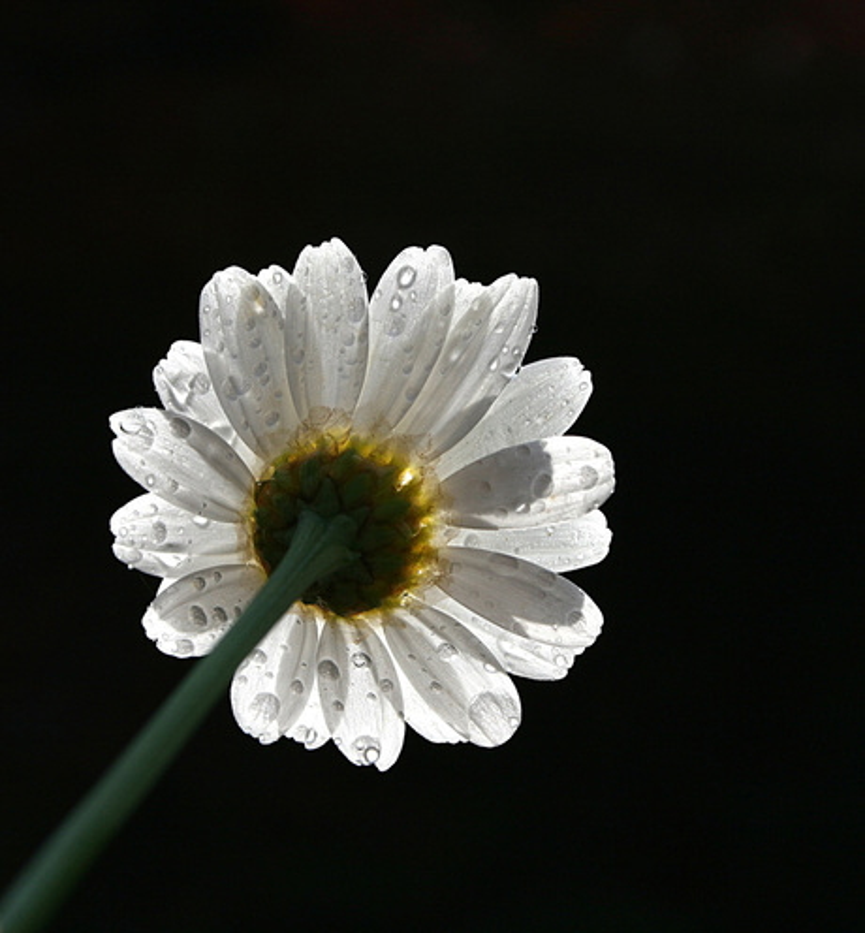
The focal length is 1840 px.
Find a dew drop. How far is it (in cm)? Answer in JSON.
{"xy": [493, 717], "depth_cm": 15.4}
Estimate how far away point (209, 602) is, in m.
0.149
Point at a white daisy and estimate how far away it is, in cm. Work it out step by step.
Position in the image: (382, 465)
Endpoints: (239, 269), (499, 743)
Size in pixels = √((499 - 239)² + (743 - 269)²) = 541 px
Actual size ≈ 4.4 cm
Depth = focal length × actual size / size in pixels = 1840 × 4.4 / 541 = 15.0 cm
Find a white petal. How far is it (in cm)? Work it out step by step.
Position in the image: (249, 360)
Endpoints: (226, 269), (271, 458)
Size in pixels = √((271 - 226)² + (458 - 269)²) = 194 px
Actual size ≈ 1.5 cm
Depth = focal length × actual size / size in pixels = 1840 × 1.5 / 194 = 14.2 cm
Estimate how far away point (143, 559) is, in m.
0.148
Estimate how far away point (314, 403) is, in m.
0.150
